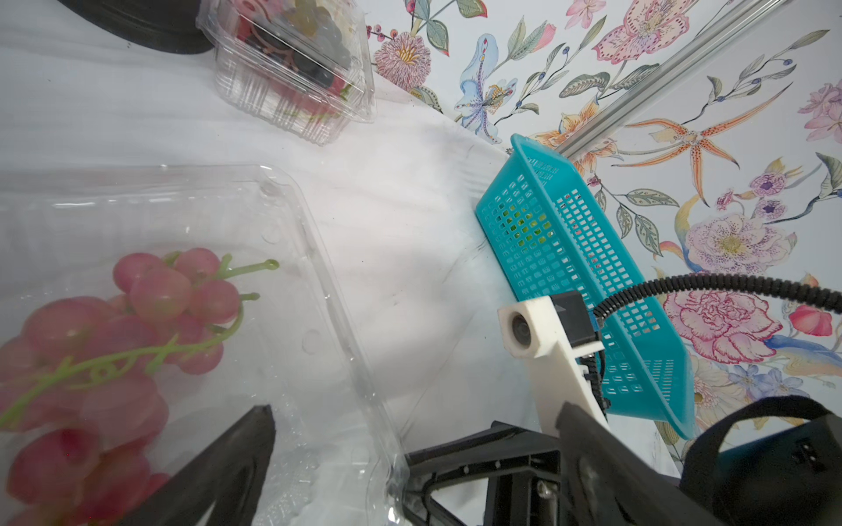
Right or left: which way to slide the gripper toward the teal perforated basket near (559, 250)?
Right
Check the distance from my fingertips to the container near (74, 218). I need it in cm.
19.4 centimetres
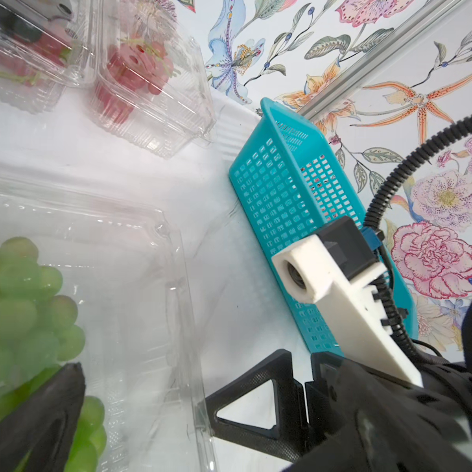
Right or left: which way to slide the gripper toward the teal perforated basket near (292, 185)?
Right
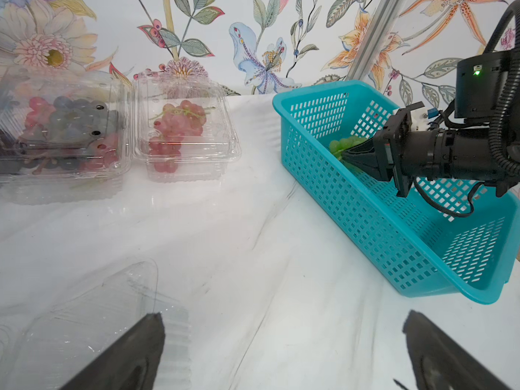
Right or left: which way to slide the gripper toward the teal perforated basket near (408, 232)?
Right
